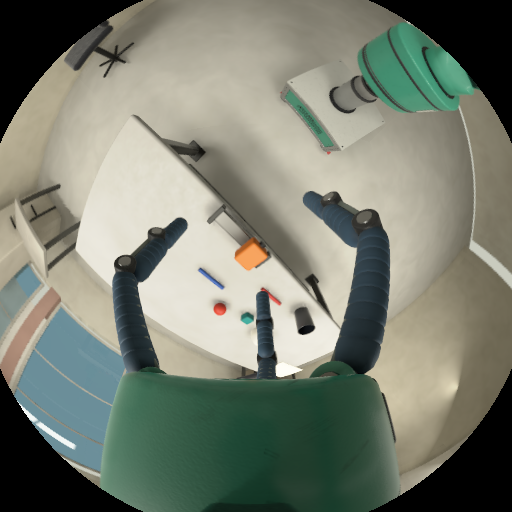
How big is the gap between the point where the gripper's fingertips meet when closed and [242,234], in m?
0.381

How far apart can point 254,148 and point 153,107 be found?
3.091ft

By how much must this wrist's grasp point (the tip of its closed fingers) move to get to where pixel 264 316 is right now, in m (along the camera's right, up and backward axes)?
(0.014, -0.076, -0.003)

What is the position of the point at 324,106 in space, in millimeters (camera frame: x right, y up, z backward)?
(400, 873, -650)

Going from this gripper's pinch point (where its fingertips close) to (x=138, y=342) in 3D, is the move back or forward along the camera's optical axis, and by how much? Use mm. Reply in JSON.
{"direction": "back", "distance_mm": 117}

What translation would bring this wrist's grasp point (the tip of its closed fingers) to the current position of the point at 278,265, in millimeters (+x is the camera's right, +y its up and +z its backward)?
(92, -49, -479)

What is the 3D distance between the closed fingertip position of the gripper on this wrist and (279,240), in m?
1.313

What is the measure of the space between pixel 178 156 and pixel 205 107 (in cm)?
89.2

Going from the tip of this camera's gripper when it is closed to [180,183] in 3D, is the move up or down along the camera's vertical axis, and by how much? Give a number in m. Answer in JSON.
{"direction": "up", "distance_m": 0.221}

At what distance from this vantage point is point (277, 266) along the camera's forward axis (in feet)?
2.124

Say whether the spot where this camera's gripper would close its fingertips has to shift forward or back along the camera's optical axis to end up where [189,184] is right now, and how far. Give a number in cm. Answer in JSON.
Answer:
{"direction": "forward", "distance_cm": 30.9}

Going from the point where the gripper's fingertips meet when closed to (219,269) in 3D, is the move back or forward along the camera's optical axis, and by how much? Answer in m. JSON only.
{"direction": "forward", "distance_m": 0.479}

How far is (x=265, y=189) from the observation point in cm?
122.6

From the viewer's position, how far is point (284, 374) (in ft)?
4.192

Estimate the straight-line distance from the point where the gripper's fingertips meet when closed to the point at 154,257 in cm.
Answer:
9.4

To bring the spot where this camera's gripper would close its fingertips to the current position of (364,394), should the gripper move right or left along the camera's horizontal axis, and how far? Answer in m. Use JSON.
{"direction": "right", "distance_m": 0.028}

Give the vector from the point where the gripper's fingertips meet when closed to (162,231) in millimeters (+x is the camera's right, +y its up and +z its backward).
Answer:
(-67, 7, 51)

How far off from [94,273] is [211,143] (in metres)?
2.296

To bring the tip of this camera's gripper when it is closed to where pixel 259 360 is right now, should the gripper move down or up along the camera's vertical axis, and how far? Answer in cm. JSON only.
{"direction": "down", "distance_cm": 10.8}

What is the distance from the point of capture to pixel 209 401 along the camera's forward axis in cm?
1.9
